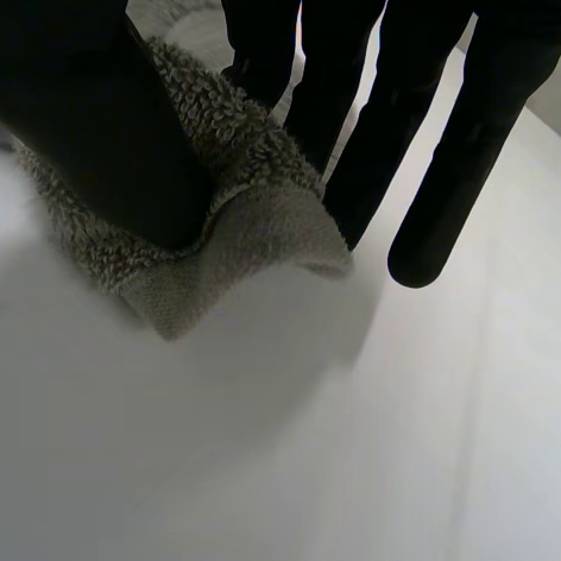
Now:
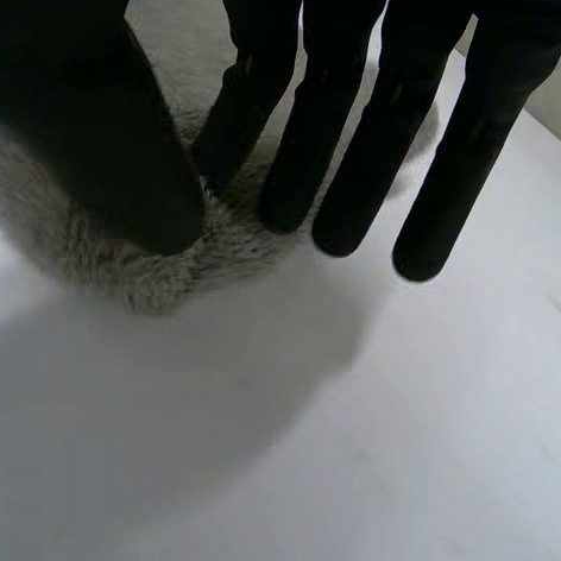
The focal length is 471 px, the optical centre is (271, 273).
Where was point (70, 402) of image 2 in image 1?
out of view
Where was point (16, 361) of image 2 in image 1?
out of view
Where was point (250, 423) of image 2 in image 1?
out of view
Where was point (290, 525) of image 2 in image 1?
out of view
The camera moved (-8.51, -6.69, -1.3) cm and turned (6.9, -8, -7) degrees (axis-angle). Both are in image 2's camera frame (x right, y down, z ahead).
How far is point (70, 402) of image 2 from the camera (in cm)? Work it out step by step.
Match in image 1: out of view, so can't triangulate
Depth by eye ~ 11.7 cm
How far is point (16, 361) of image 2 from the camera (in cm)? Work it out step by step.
Match in image 1: out of view, so can't triangulate
Depth by eye ~ 11.6 cm
